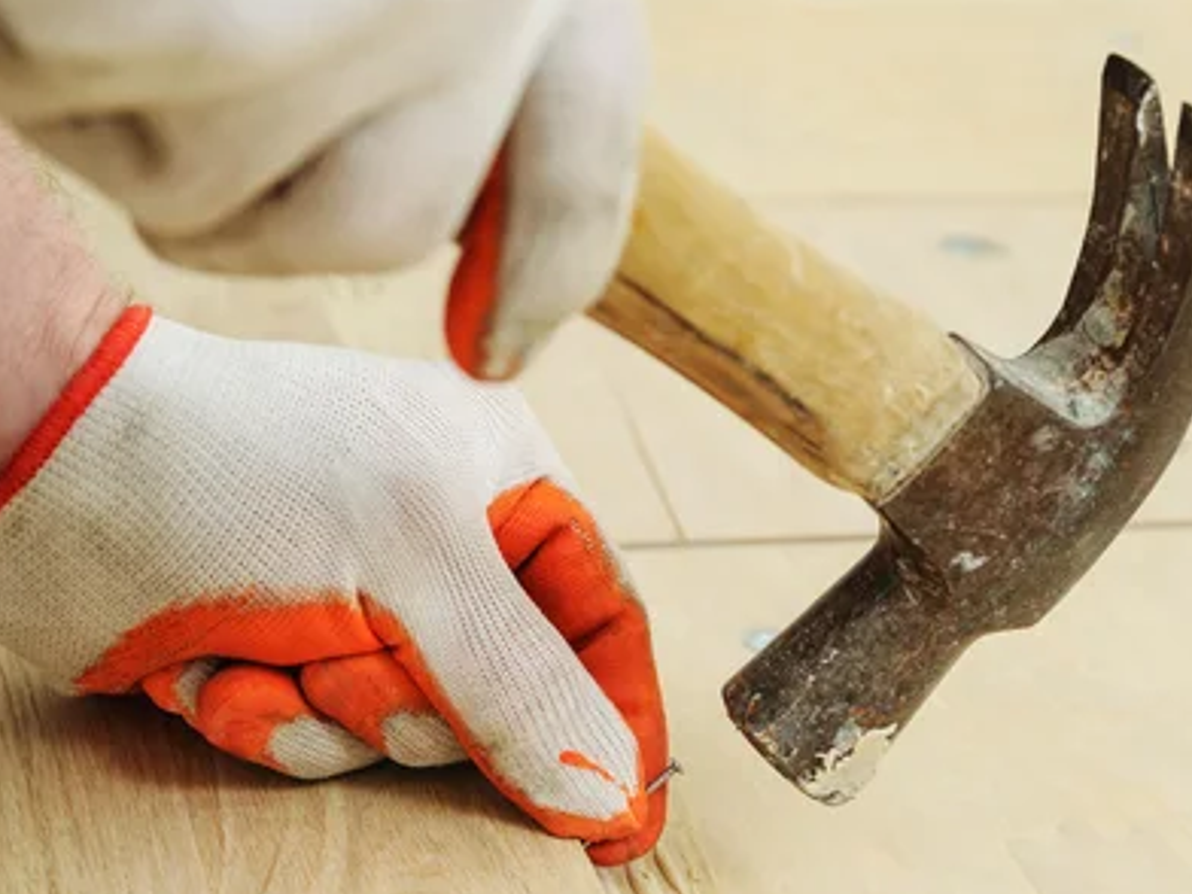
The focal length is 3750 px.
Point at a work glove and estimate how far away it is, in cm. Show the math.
Pixel: (323, 570)
Opposite edges: (13, 460), (658, 691)
Size in the image = sqrt((658 - 13)^2 + (691 - 460)^2) = 685 px
Physical size ≈ 13.9 cm
Depth = focal length * physical size / size in the image = 3750 * 13.9 / 685 = 76.1 cm
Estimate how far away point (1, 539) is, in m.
0.761
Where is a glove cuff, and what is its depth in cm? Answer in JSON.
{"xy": [34, 445], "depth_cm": 75.6}
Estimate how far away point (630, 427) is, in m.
0.951
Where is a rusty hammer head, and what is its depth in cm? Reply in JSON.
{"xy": [1017, 460], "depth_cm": 71.1}
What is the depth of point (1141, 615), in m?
0.873
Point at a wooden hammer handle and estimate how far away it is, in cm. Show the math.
Pixel: (783, 332)
Opposite edges: (634, 223), (938, 442)
Size in the image = sqrt((938 - 634)^2 + (442 - 223)^2) = 375 px
Physical size ≈ 6.9 cm
Depth = focal length * physical size / size in the image = 3750 * 6.9 / 375 = 69.0 cm
